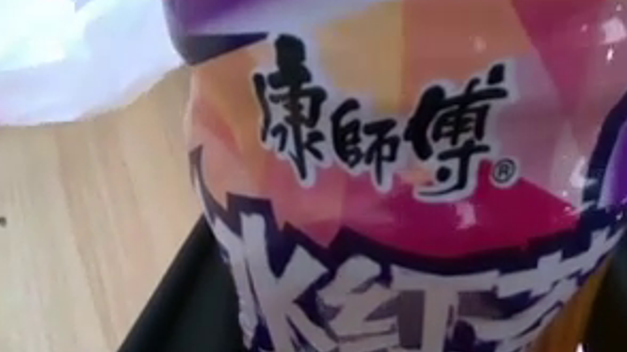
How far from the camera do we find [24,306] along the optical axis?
0.295 metres

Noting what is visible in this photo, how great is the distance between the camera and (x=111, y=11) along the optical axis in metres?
0.291

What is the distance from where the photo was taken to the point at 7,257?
0.301 metres

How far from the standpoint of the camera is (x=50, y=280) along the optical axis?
1.023 feet

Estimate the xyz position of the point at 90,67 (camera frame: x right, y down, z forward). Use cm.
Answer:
(-8.8, -4.3, 28.6)

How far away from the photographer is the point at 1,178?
1.048ft

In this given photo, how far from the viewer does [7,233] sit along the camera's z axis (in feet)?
1.008

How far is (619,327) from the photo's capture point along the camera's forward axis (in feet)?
0.297

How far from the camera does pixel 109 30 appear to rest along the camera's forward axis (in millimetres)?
288

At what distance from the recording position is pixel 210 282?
98mm
